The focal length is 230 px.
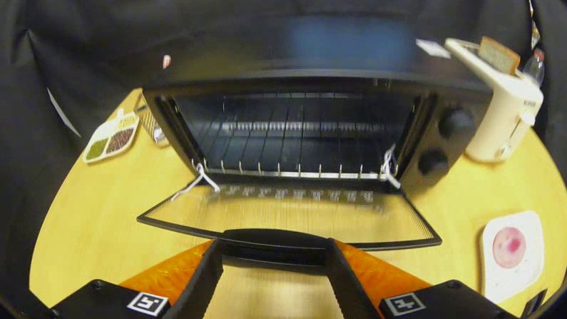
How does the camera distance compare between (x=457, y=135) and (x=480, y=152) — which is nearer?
(x=457, y=135)

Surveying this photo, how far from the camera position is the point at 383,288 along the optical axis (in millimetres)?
82

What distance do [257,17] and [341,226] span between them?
0.56 meters

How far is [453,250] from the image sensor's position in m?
0.22

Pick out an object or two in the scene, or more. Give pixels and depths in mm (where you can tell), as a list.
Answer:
- white toaster (501,103)
- door handle (274,244)
- white plate (513,253)
- sectioned dish (111,140): 415 mm

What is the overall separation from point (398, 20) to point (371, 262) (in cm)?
68.6

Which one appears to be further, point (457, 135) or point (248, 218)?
point (248, 218)

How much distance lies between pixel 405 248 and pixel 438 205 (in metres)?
0.10

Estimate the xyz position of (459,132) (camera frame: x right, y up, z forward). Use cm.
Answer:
(16.7, 2.8, 17.4)

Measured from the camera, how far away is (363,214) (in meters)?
0.29

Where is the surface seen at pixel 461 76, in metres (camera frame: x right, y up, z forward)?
(0.167, 0.087, 0.158)

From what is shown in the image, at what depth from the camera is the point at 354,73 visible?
16.5 cm

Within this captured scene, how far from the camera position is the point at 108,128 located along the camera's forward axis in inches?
17.76

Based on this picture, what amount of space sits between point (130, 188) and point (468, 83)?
504 millimetres

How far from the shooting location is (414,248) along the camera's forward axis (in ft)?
0.79

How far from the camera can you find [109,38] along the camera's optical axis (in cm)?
44.2

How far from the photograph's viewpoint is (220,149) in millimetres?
326
